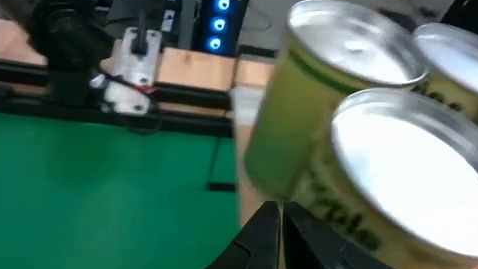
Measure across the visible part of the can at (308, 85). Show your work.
True size: about 9.0 cm
Edge pixels: (251, 136), (385, 18)
Size in the image = sqrt((385 - 251)^2 + (136 - 18)^2) = 179 px
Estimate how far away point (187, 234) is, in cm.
32.5
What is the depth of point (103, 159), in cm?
35.7
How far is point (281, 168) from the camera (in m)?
0.170
